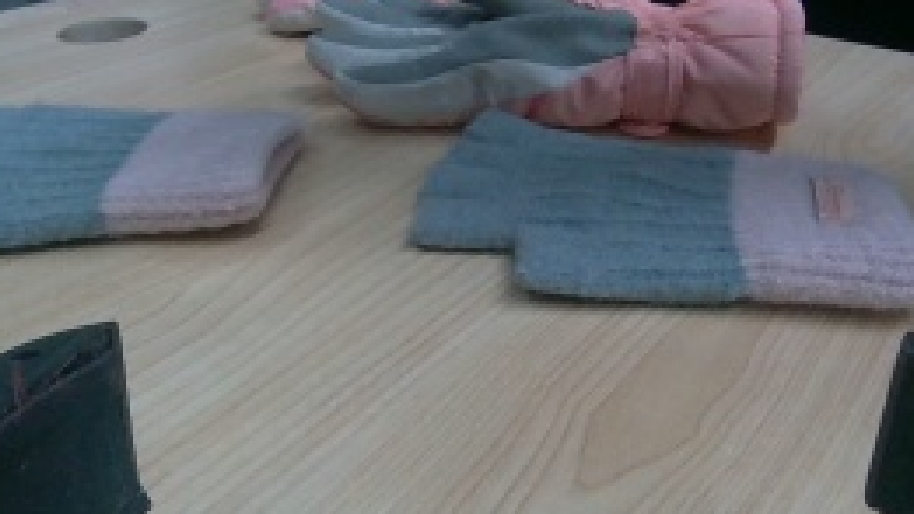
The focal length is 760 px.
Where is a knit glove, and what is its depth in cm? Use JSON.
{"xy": [593, 61], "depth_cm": 30.2}
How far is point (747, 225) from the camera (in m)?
0.227
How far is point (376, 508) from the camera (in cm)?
16.2
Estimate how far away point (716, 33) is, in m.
0.292
